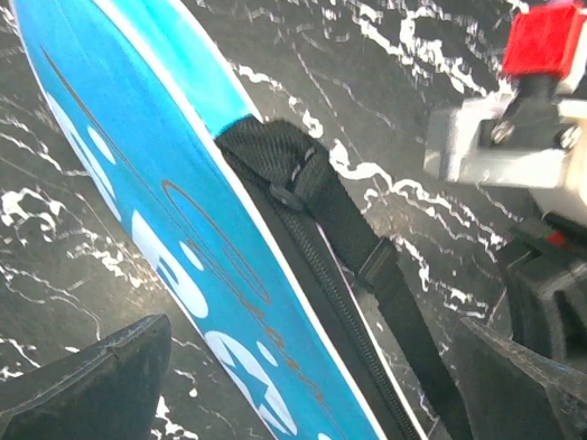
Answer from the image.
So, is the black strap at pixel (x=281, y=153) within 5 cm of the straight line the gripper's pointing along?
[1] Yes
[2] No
[1] Yes
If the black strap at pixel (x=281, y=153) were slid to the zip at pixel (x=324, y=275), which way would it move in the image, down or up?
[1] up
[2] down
[2] down
